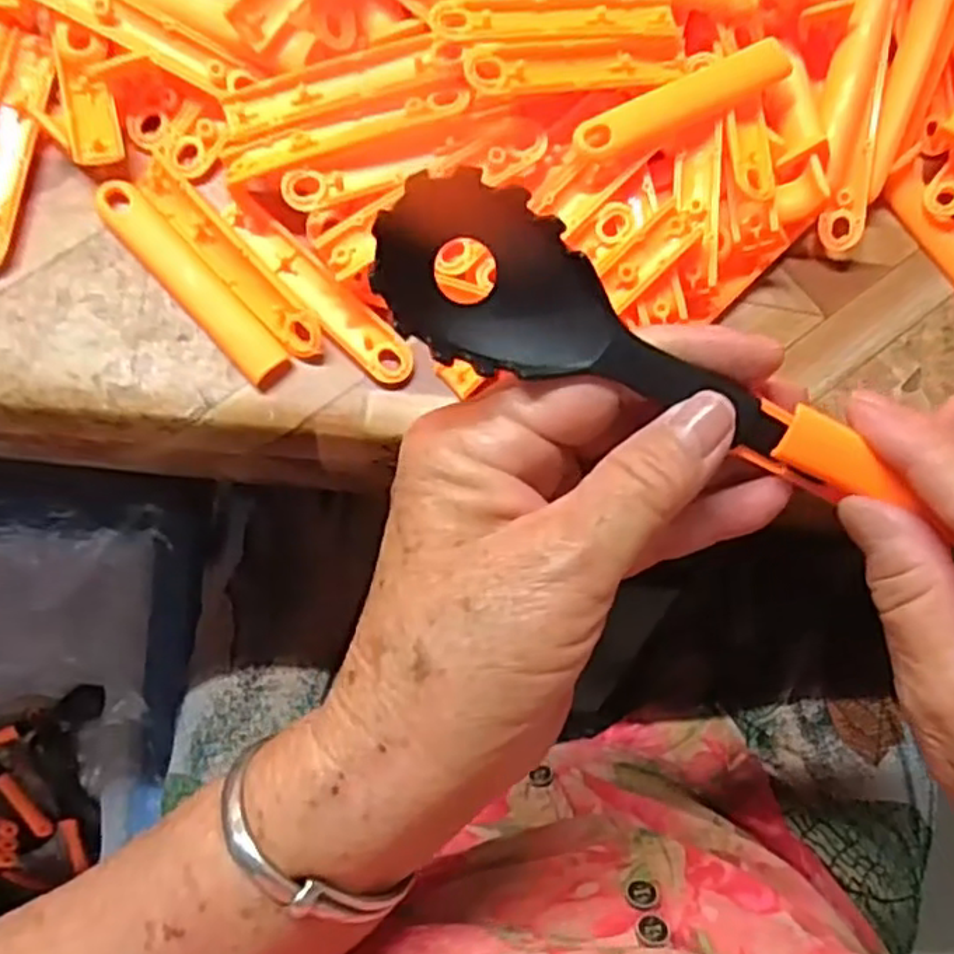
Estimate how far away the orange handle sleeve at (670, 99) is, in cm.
25.4
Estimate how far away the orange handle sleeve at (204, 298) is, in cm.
25.4
